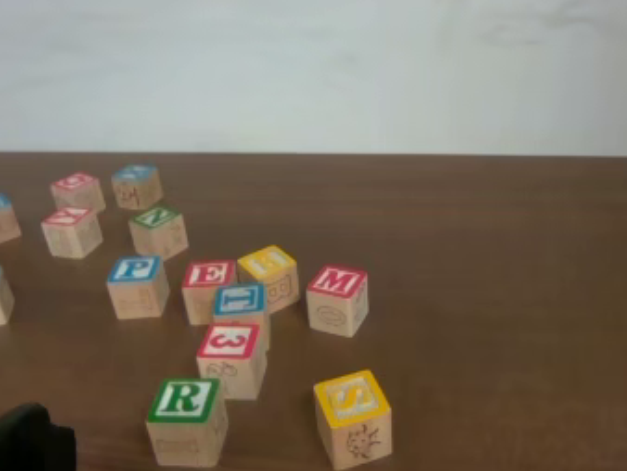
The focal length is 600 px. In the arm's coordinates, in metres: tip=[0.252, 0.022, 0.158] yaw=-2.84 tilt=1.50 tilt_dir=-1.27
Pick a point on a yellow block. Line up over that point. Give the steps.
Yellow block: at (349, 395)
Going straight down, the gripper lands: below the image
Offset right in the image ≈ -0.010 m
Offset up in the image ≈ 0.151 m
Image right, in the arm's axes = (cos(yaw), sin(yaw)) = (cos(-2.84), sin(-2.84)) = (-0.955, -0.297)
Image up, in the arm's axes = (-sin(yaw), cos(yaw)) = (0.297, -0.955)
Move = offset right × image right + offset up × image up = -0.010 × (-0.955, -0.297) + 0.151 × (0.297, -0.955) = (0.054, -0.141) m
Goal = tip + move = (0.252, 0.022) + (0.054, -0.141) = (0.306, -0.119) m
Length of the move = √(0.054² + (-0.141)²) = 0.151 m
Lined up before the move (within 0.02 m)? 0.151 ≥ 0.02, so no
